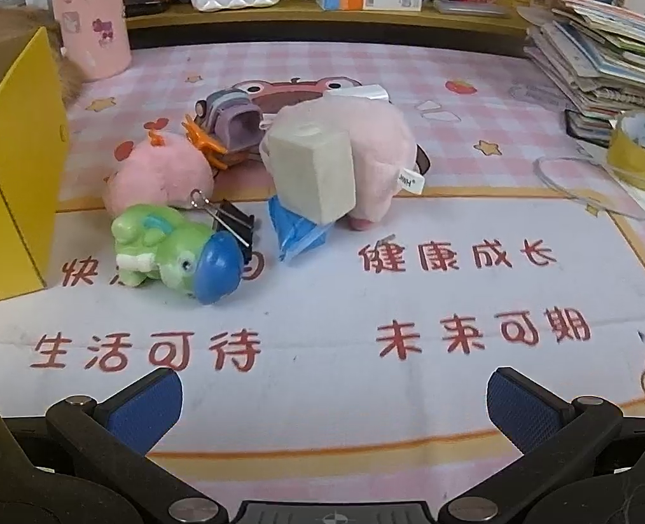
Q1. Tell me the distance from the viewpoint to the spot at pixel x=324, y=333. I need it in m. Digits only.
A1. 0.252

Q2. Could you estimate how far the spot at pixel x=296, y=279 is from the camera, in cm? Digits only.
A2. 27.9

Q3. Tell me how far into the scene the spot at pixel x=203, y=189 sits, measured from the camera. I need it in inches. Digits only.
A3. 12.1

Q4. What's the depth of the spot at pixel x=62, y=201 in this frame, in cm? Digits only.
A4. 32.8

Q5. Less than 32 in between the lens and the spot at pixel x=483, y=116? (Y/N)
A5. Y

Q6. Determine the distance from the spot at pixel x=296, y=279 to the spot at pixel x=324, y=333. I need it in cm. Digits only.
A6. 4.3

